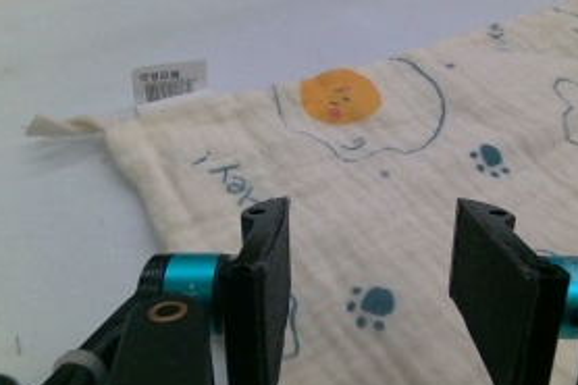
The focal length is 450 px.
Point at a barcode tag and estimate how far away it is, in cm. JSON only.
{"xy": [171, 80], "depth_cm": 20.0}
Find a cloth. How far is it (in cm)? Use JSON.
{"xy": [560, 117], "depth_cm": 21.1}
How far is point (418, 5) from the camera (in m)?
0.261
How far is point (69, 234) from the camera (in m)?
0.149
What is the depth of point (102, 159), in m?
0.170
